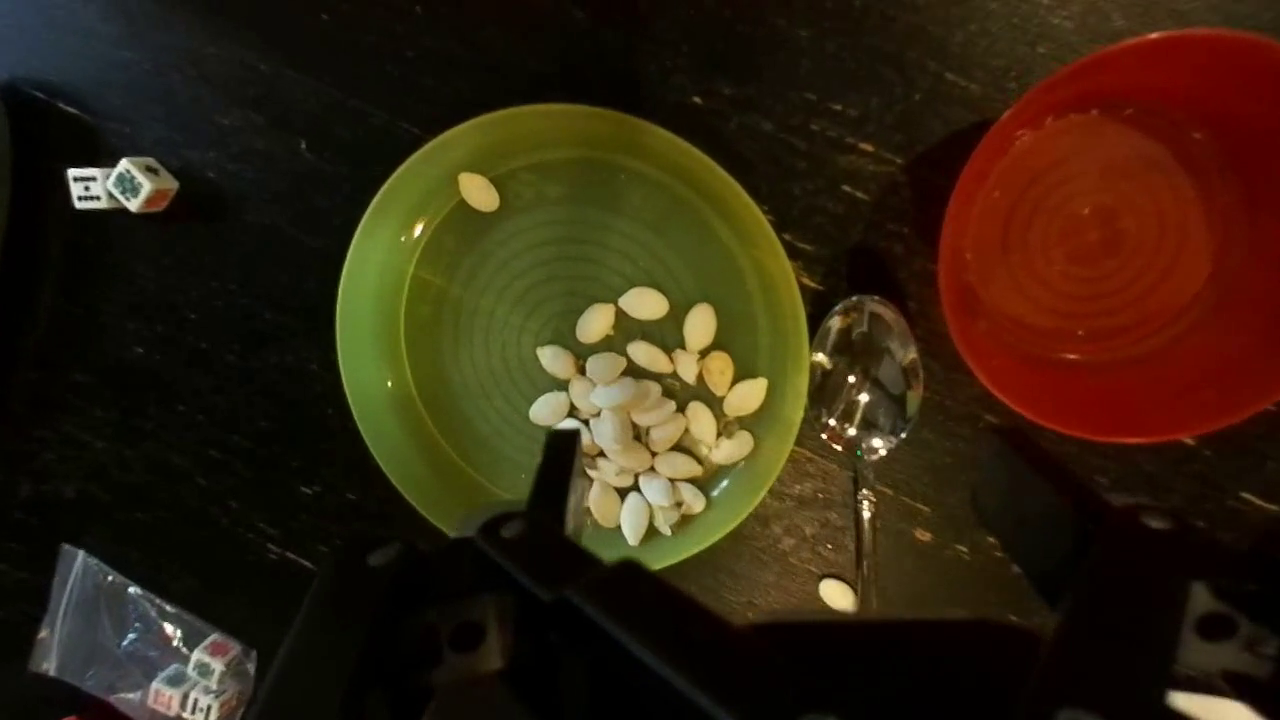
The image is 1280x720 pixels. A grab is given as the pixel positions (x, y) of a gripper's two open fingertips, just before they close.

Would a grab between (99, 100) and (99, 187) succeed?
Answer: No

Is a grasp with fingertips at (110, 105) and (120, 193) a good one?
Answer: No

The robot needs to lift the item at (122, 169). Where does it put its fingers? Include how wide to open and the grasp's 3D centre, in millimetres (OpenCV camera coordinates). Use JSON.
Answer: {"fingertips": [[123, 140], [148, 232]], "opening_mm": 39, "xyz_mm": [-217, -76, 313]}

